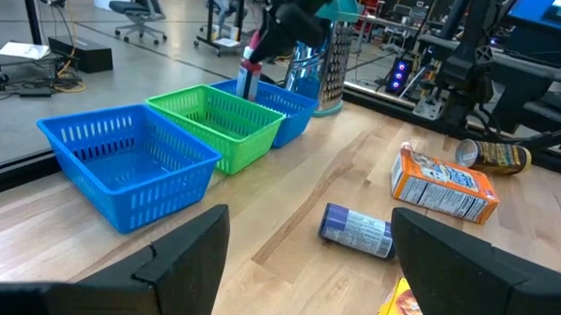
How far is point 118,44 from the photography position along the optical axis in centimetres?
318.0

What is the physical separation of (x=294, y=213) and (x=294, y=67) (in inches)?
13.64

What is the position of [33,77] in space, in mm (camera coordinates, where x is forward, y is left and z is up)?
(2349, 1850, 597)

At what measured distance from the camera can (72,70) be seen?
258.1 centimetres

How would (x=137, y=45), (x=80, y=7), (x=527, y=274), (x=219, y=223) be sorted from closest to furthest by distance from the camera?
1. (x=527, y=274)
2. (x=219, y=223)
3. (x=137, y=45)
4. (x=80, y=7)

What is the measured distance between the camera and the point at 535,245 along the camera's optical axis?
434 mm

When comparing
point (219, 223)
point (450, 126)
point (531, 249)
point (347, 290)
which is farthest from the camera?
point (450, 126)

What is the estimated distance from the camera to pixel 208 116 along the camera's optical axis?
21.85 inches

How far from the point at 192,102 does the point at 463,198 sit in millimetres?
439

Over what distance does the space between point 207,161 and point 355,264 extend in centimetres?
19.7

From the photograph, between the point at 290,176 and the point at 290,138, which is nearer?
the point at 290,176

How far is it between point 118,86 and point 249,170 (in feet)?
7.751

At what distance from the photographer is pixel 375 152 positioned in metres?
0.568

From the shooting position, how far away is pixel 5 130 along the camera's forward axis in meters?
1.792

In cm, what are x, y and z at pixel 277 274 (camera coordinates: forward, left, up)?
(31.8, 0.4, -12.0)

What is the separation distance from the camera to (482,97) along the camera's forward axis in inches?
25.62

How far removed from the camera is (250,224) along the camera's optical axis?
373 millimetres

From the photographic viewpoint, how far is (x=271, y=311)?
0.284 meters

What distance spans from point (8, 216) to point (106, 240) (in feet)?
0.356

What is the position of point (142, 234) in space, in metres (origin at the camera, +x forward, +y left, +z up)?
(0.323, 0.143, -0.080)

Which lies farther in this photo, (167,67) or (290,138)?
(167,67)

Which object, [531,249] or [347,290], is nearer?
[347,290]

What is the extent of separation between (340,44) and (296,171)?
0.924ft
